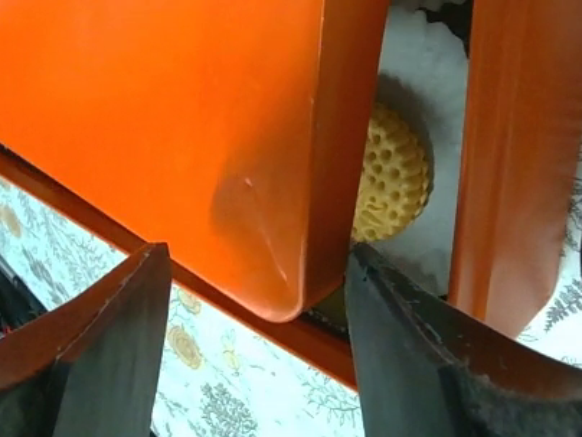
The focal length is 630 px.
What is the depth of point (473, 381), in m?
0.066
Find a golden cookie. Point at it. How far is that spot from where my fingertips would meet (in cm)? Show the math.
Where the fingertips would meet: at (256, 251), depth ~ 14.9 cm
Golden cookie: at (392, 172), depth ~ 19.5 cm
Ahead = object depth - fingertip depth = 19.5 - 14.9 = 4.6 cm
Right of the fingertips ~ 4.2 cm
Down from the fingertips ~ -1.9 cm
Distance = sqrt(ahead**2 + right**2 + down**2) = sqrt(4.6**2 + 4.2**2 + (-1.9)**2) = 6.5 cm
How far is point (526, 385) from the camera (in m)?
0.064
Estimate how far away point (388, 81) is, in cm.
19.8
